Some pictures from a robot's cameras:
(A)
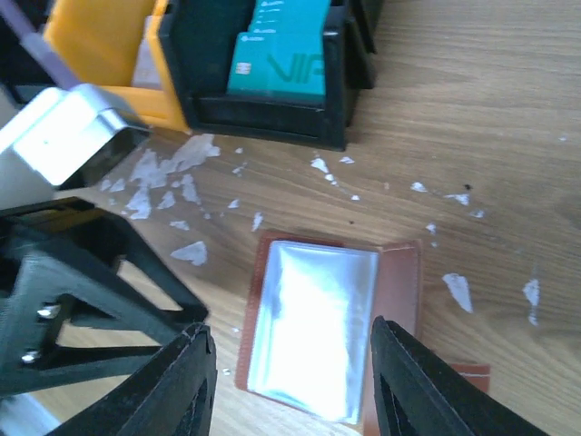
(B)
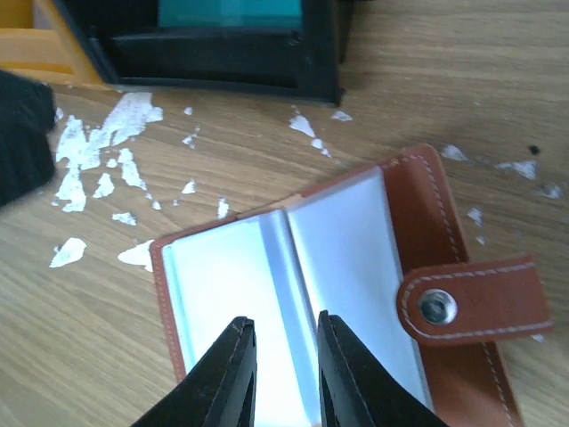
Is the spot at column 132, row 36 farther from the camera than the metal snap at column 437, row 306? Yep
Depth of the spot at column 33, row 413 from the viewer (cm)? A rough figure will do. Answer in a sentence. The depth of the spot at column 33, row 413 is 24 centimeters.
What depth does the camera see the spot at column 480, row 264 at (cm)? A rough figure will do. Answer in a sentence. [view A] The spot at column 480, row 264 lies at roughly 19 centimeters from the camera.
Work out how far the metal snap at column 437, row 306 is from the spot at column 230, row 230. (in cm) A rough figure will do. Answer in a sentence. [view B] The distance from the metal snap at column 437, row 306 to the spot at column 230, row 230 is 10 centimeters.
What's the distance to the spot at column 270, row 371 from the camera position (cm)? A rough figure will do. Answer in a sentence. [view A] The scene depth at the spot at column 270, row 371 is 22 centimeters.
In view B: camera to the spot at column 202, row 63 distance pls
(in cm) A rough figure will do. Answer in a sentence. From where the picture was taken, the spot at column 202, row 63 is about 14 centimeters away.
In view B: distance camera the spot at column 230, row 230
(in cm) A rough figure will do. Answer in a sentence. The distance between the lens and the spot at column 230, row 230 is 17 centimeters.
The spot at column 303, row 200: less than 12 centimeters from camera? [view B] Nope
